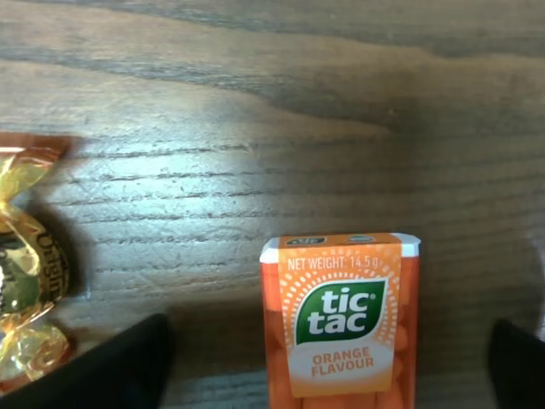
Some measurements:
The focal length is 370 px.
Query: To slide the gold-wrapped candy @ column 14, row 273 away from the centre of the photo, which side of it should I push, left or right?
Result: right
Query: For the gold-wrapped candy @ column 14, row 273 to come late in a sideways sweep across the picture, which side should the sweep start on, right or left?
Result: right
